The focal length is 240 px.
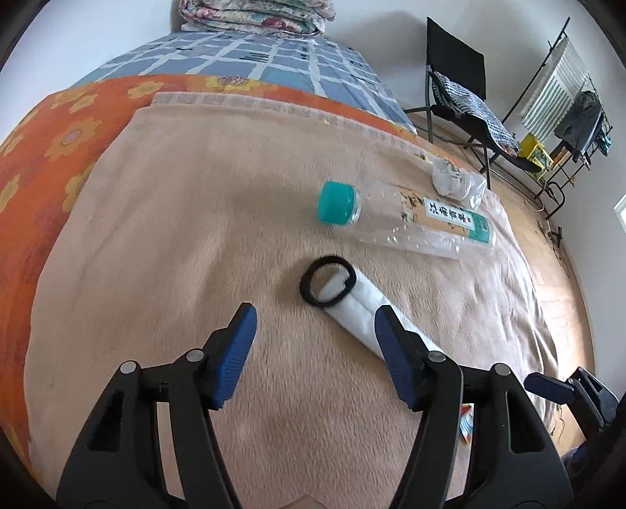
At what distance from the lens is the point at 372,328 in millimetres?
155

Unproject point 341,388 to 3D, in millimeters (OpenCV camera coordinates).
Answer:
(18, 91, 136)

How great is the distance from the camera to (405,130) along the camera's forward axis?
450mm

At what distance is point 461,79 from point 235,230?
1621 millimetres

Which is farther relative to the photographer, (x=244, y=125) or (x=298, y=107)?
(x=298, y=107)

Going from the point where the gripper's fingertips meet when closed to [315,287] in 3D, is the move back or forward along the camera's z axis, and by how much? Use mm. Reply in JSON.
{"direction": "forward", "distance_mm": 35}

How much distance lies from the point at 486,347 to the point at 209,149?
0.349 metres

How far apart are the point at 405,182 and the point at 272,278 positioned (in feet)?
0.688

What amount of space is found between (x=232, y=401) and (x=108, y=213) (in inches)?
6.72

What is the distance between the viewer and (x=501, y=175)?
155.2 cm

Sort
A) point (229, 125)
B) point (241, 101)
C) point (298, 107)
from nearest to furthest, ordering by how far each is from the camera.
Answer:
point (229, 125) < point (241, 101) < point (298, 107)

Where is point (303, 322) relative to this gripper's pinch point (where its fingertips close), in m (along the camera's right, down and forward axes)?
(-0.007, 0.014, 0.021)

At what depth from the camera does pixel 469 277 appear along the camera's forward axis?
0.758 feet

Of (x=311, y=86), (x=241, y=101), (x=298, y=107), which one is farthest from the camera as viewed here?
(x=311, y=86)

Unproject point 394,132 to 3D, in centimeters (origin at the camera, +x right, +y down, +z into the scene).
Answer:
(15.2, -21.6, 40.3)

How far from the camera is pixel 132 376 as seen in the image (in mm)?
58

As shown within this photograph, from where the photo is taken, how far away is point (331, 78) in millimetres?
550

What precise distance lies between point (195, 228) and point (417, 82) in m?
1.842

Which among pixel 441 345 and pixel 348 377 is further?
pixel 441 345

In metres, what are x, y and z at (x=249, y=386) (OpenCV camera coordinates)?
(-0.037, 0.081, 0.121)

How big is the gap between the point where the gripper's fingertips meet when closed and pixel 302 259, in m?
0.052

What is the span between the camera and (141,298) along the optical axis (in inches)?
4.87

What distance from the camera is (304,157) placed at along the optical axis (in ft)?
0.779

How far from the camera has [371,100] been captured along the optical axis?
0.520 metres

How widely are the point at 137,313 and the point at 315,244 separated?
0.139m

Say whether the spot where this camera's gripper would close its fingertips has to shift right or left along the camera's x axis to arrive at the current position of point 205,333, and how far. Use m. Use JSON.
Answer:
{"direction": "left", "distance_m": 0.065}
